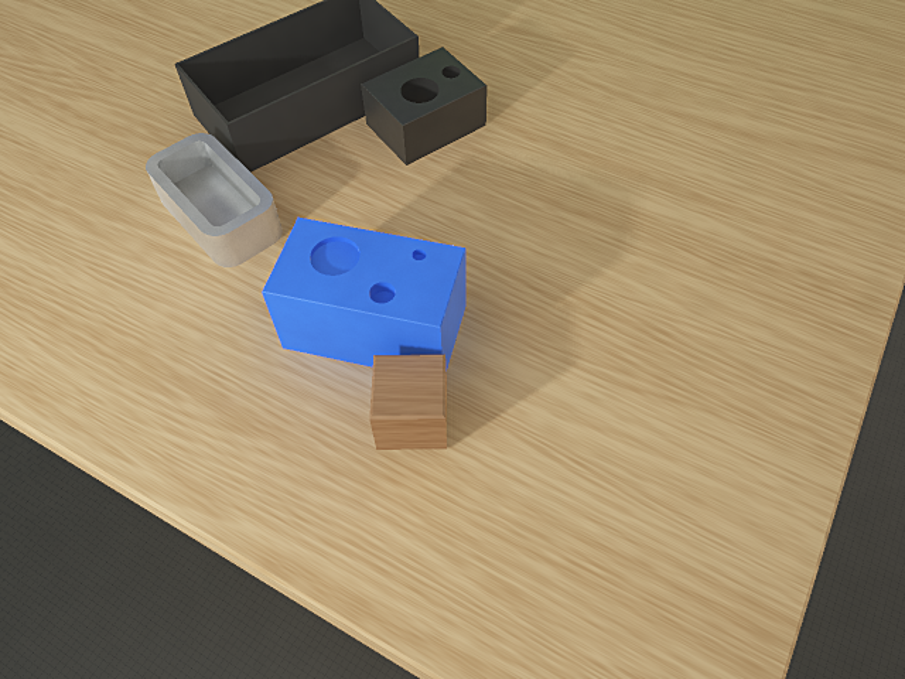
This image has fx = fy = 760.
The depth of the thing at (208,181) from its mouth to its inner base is 2.2 centimetres.
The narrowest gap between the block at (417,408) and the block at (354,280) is 0.4 centimetres.
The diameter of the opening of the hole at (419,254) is 0.8 centimetres.
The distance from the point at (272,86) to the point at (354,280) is 24.9 centimetres.
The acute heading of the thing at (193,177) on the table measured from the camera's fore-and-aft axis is 40°.
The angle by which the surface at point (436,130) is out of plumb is 0°.
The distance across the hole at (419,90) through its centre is 2.6 centimetres.
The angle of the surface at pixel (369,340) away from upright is 0°.
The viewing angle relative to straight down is 33°.
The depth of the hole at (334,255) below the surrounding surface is 0.4 centimetres.
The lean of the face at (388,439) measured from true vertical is 0°.
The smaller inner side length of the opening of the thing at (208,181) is 3.5 centimetres.
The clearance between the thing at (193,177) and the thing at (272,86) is 0.6 centimetres.
